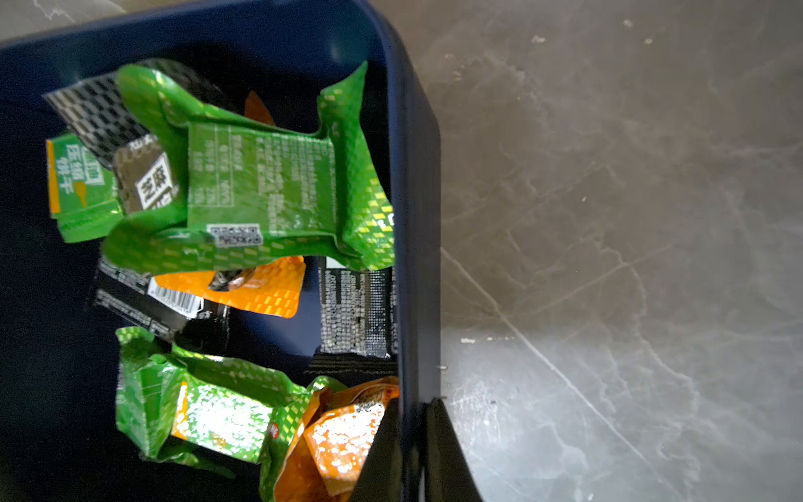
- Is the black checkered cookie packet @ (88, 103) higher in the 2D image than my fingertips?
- Yes.
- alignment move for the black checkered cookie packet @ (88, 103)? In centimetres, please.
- 11 cm left and 9 cm up to line up with the black checkered cookie packet @ (88, 103).
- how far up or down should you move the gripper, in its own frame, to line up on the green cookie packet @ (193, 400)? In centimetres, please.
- The up/down move of the end effector in its own frame that lines it up with the green cookie packet @ (193, 400) is 3 cm down.
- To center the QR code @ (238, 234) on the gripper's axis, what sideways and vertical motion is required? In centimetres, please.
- The alignment correction needed for the QR code @ (238, 234) in the tool frame is 6 cm left and 5 cm up.
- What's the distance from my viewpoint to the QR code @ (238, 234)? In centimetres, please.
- I'd estimate 9 cm.
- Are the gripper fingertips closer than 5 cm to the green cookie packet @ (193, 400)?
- No
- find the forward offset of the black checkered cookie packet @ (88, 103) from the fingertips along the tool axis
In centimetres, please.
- 5 cm.
